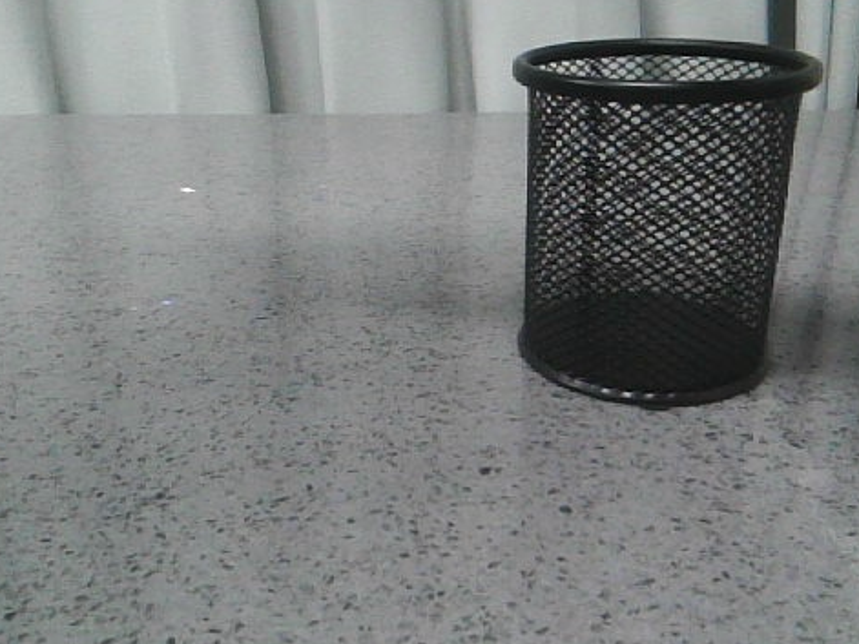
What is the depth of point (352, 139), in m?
0.68
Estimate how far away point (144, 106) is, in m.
0.71
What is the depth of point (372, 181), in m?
0.69
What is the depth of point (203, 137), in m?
0.68
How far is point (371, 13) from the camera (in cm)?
64.4
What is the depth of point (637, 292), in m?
0.26
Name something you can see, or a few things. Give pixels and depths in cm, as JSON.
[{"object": "black mesh pen cup", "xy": [661, 168], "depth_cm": 24.3}]
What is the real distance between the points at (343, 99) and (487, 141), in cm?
11.3
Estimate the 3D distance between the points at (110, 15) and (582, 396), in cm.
57.2
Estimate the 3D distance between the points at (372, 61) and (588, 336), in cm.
44.5
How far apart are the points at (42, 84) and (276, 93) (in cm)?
17.2
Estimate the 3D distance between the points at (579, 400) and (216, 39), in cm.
48.6
